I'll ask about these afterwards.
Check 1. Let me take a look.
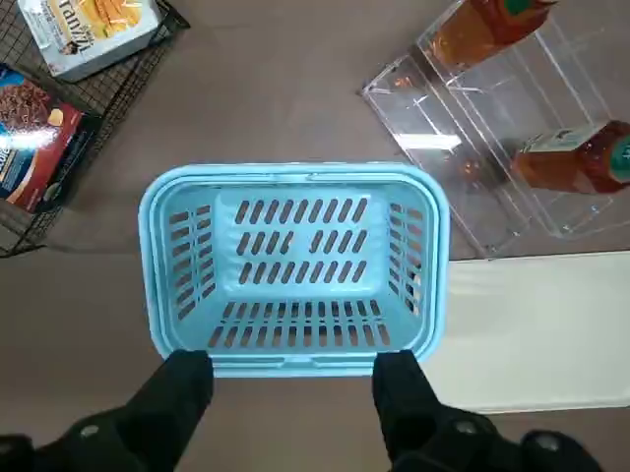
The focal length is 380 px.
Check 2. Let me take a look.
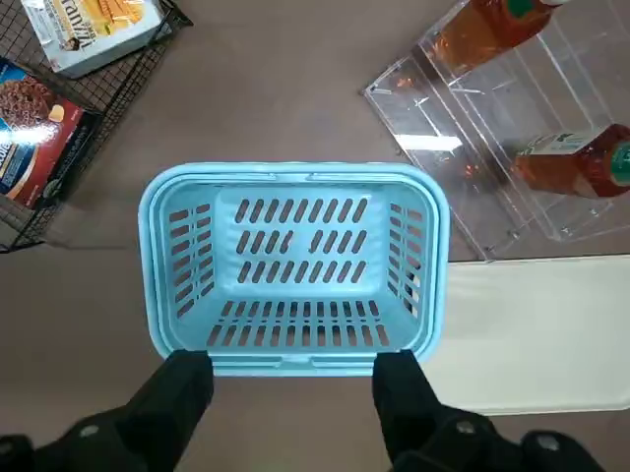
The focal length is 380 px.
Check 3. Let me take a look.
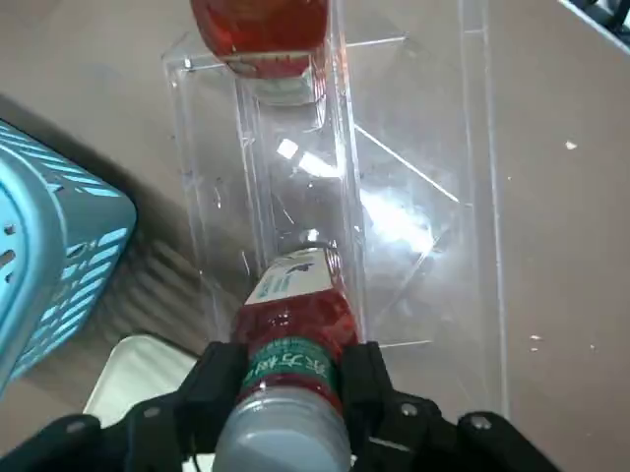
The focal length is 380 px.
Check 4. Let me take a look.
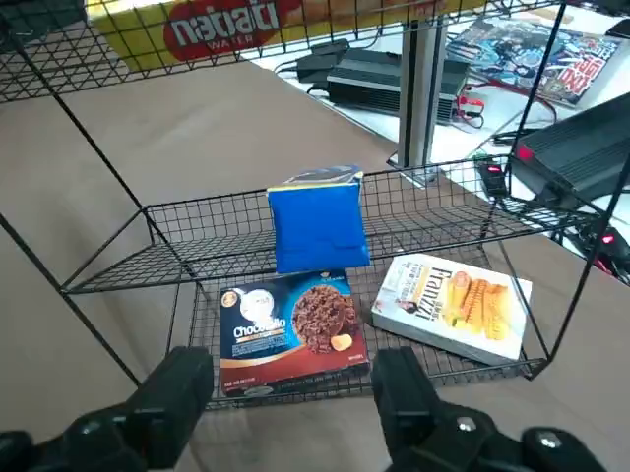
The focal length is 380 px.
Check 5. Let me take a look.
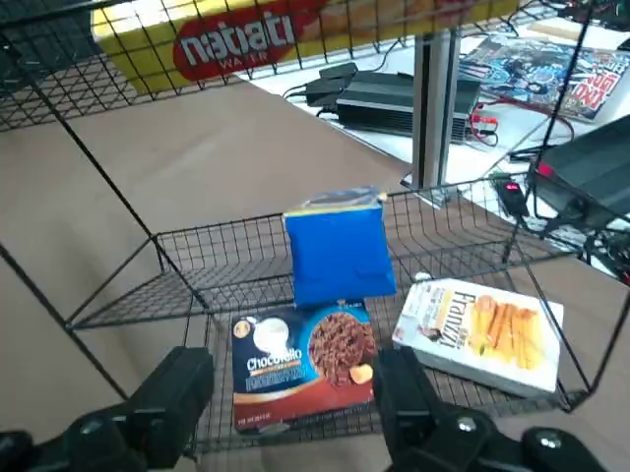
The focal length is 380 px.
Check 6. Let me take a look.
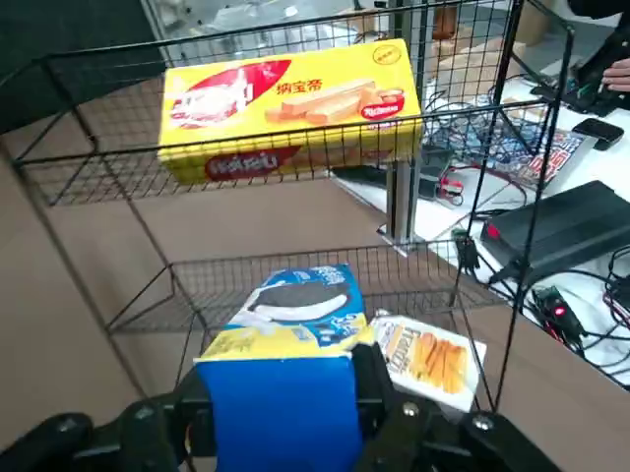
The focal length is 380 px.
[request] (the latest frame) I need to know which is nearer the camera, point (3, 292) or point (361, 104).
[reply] point (361, 104)
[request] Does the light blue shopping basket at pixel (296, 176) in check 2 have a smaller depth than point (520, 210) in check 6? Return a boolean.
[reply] true
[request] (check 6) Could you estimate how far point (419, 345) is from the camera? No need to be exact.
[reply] 52 centimeters
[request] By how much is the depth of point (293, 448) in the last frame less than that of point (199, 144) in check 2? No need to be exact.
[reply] 44 centimeters
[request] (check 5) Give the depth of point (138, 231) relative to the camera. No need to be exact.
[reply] 66 centimeters
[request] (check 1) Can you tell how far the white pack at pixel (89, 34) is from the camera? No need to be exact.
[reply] 48 centimeters
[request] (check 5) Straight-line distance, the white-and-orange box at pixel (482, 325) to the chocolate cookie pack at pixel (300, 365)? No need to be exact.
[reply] 20 centimeters
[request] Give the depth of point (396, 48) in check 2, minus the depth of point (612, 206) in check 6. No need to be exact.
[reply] -12 centimeters
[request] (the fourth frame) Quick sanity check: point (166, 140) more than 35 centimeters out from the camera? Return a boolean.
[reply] true
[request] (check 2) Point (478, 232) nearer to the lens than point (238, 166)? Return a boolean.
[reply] false
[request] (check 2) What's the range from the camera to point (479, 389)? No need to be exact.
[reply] 62 centimeters
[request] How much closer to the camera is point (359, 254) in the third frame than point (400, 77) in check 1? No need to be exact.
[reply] 15 centimeters
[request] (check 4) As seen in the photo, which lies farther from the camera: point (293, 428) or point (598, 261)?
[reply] point (598, 261)
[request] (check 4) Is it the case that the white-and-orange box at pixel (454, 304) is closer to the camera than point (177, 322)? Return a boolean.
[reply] true
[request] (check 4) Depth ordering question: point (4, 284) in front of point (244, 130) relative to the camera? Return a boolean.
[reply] true
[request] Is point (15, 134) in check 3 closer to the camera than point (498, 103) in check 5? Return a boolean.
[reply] true
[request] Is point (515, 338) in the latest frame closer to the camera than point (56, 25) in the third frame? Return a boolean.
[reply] false
